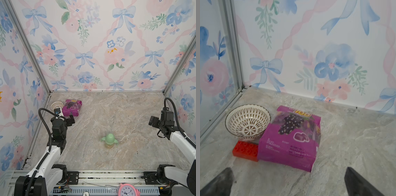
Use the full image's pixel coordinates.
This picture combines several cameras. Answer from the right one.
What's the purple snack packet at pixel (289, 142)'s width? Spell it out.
thirteen centimetres
